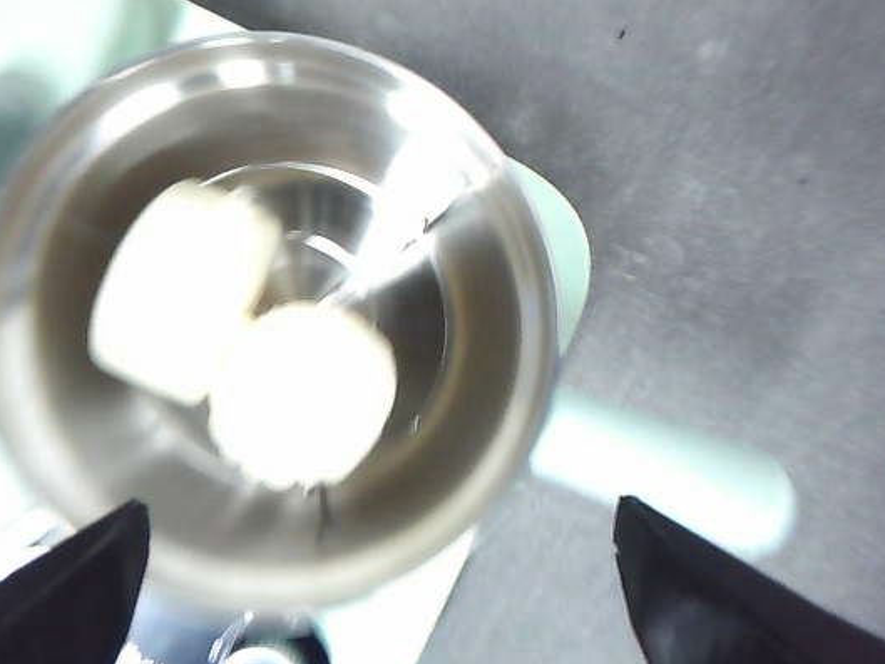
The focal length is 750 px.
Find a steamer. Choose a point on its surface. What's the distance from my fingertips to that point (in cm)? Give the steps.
Where the fingertips would meet: pixel (387, 523), depth ≈ 12.3 cm
Steamer: pixel (273, 315), depth ≈ 21.2 cm
Forward = object depth − fingertip depth = 21.2 − 12.3 = 8.9 cm
Right of the fingertips ≈ -3.1 cm
Down from the fingertips ≈ -3.7 cm
Total distance = √(forward² + right² + down²) = √(8.9² + (-3.1)² + (-3.7)²) = 10.1 cm
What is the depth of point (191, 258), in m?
0.202
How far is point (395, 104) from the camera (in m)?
0.183
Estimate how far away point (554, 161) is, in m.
0.332
